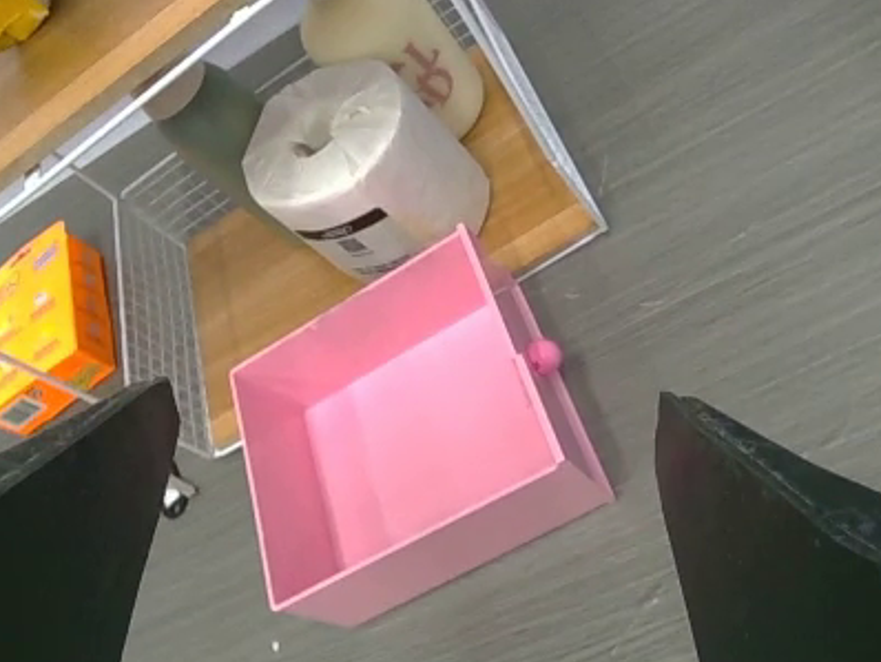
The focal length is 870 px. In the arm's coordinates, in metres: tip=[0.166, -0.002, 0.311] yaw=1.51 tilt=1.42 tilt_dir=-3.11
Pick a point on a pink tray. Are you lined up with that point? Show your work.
Pink tray: at (410, 450)
Where the gripper would land if lowered vertically: (774, 643)
Offset right in the image ≈ -0.182 m
Offset up in the image ≈ 0.120 m
Image right, in the arm's axes = (cos(yaw), sin(yaw)) = (cos(1.51), sin(1.51)) = (0.061, 0.998)
Image up, in the arm's axes = (-sin(yaw), cos(yaw)) = (-0.998, 0.061)
Move = offset right · image right + offset up · image up = -0.182 · (0.061, 0.998) + 0.120 · (-0.998, 0.061) = (-0.131, -0.174) m
New position = tip + move = (0.166, -0.002) + (-0.131, -0.174) = (0.035, -0.176) m
Length of the move = √((-0.131)² + (-0.174)²) = 0.218 m
Lined up (within 0.02 m)? 0.218 ≥ 0.02, so no
